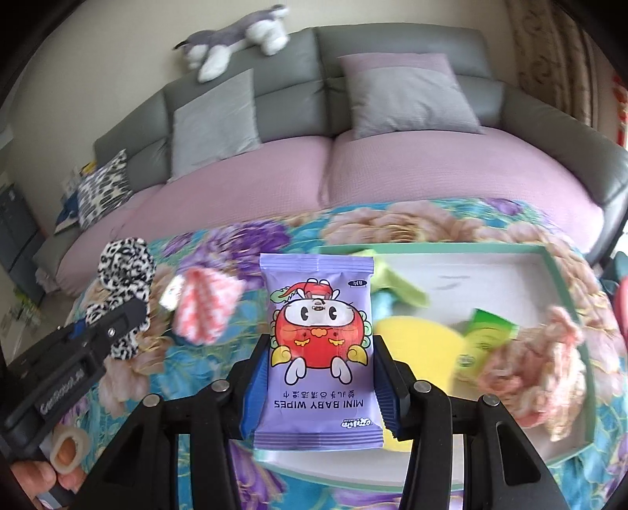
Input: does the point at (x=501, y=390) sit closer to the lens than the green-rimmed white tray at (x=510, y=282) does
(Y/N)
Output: Y
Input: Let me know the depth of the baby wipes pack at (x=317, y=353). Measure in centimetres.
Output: 10.2 centimeters
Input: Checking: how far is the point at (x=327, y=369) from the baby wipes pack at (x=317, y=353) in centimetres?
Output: 0.8 centimeters
